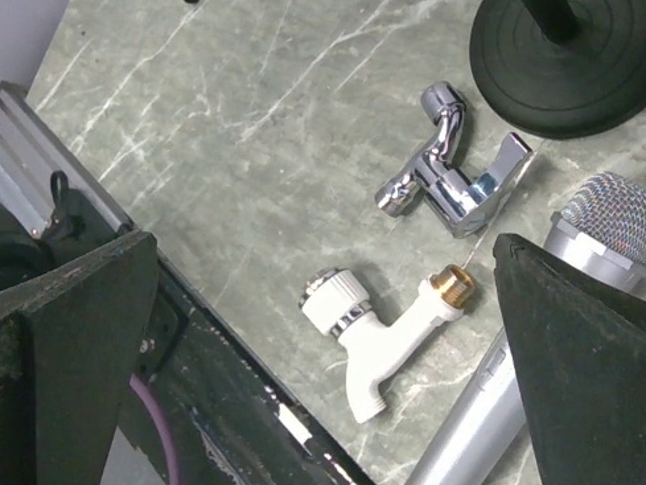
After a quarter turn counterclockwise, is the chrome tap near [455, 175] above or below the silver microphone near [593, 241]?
below
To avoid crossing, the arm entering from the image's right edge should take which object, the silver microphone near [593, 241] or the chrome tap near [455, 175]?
the silver microphone
